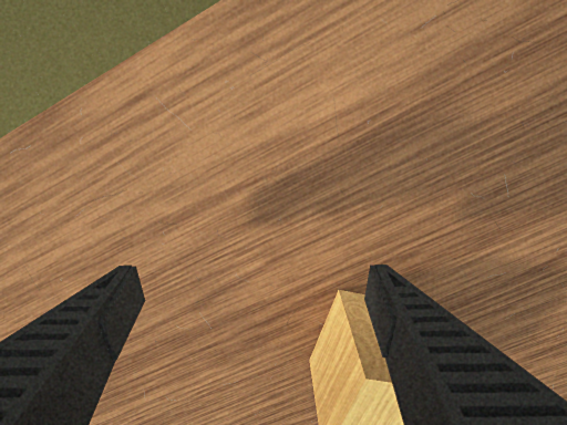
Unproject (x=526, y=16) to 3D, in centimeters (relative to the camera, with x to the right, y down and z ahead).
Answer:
(8.6, -7.0, 11.7)

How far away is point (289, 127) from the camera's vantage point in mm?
130

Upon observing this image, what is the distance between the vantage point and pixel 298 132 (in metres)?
0.131

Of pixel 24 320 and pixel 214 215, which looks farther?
pixel 24 320

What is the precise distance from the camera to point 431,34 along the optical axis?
0.388 ft

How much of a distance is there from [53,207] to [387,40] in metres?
0.148

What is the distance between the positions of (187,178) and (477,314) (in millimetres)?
165

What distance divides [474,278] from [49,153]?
7.87 inches

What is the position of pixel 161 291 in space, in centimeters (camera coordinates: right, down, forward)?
(-6.0, 3.9, 16.1)

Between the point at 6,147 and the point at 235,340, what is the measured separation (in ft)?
0.438

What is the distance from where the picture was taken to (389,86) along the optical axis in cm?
12.5

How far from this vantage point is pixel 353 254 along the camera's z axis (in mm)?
157

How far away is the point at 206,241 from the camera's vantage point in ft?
0.493

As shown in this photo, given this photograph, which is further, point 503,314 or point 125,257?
point 503,314

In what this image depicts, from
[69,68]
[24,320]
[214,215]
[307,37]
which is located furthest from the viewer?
[69,68]

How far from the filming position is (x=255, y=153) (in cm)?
13.4

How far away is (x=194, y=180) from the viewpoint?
0.451ft
